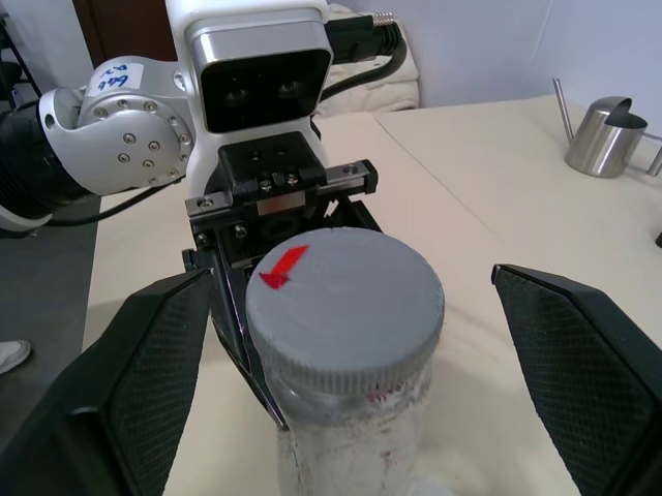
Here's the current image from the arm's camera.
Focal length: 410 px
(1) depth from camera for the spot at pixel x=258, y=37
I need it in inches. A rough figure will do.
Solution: About 5 in
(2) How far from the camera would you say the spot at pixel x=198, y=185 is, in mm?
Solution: About 172 mm
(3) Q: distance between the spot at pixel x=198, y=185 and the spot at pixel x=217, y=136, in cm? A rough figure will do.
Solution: About 3 cm
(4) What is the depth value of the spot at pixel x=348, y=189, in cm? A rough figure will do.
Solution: About 16 cm
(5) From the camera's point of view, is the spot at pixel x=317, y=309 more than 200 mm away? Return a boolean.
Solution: False
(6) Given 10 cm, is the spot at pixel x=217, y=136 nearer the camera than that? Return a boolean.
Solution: False
